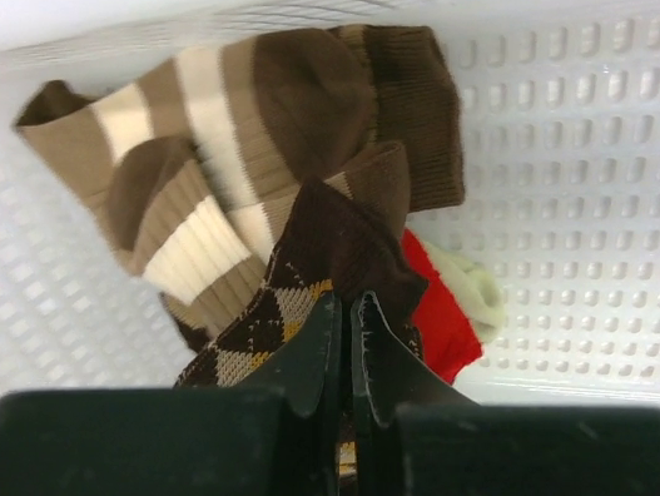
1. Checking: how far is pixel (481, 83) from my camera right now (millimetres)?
169 millimetres
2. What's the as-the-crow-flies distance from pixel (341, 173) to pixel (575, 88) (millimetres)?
87 millimetres
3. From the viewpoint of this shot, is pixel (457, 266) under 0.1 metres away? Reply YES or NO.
NO
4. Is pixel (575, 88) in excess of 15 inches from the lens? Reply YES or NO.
NO
